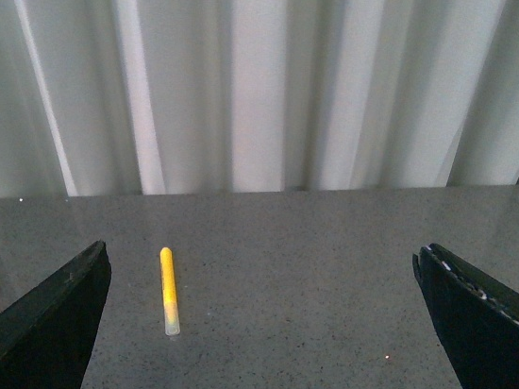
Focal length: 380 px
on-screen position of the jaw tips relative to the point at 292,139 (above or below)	below
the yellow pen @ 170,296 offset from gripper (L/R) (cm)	7.5 to the left
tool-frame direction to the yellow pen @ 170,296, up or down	down
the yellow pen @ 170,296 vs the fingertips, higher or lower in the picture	lower
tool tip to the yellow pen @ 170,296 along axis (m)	0.236
